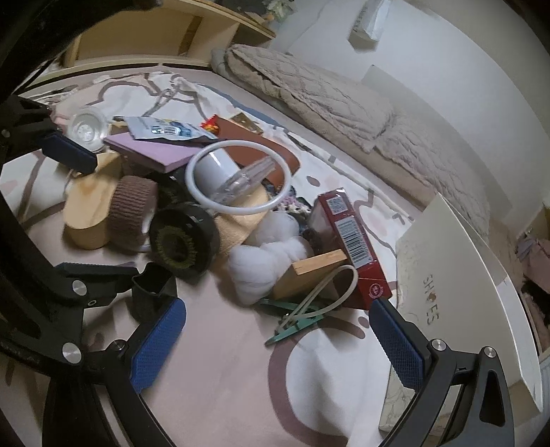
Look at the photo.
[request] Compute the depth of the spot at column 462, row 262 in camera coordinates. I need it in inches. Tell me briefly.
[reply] 5.5 inches, roughly.
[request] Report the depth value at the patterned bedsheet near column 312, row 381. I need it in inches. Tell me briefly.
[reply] About 4.4 inches.
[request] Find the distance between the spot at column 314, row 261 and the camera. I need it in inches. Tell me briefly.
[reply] Close to 4.9 inches.
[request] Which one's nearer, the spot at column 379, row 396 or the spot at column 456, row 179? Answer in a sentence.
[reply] The spot at column 379, row 396 sits closer.
